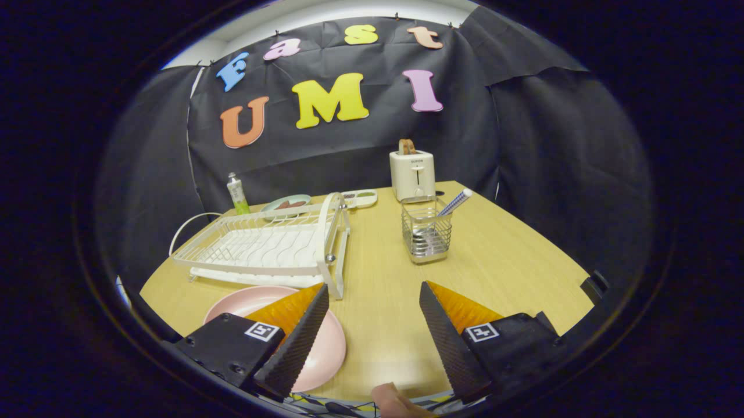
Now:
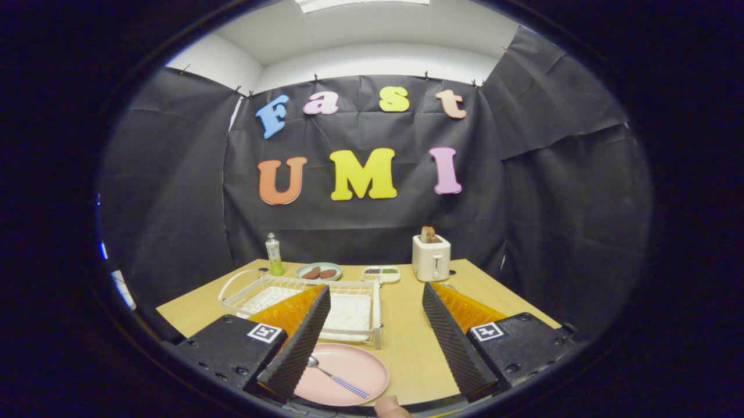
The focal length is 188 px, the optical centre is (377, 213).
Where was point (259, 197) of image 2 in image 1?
[223, 144]
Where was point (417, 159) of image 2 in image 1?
[390, 81]
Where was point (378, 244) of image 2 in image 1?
[352, 171]
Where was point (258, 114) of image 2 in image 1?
[218, 74]
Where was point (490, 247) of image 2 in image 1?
[482, 171]
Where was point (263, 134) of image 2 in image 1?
[224, 88]
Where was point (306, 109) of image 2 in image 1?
[266, 57]
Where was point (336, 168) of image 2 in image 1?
[299, 98]
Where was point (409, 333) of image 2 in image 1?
[383, 266]
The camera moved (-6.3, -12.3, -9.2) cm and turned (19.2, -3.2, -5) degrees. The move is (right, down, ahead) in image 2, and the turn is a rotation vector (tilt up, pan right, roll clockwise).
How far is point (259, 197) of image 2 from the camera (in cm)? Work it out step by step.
Same point in image 1: (223, 144)
Lens distortion: too large to triangulate
Depth: about 91.6 cm
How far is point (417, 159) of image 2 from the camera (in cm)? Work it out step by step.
Same point in image 1: (390, 81)
Lens distortion: too large to triangulate
Depth: about 91.8 cm
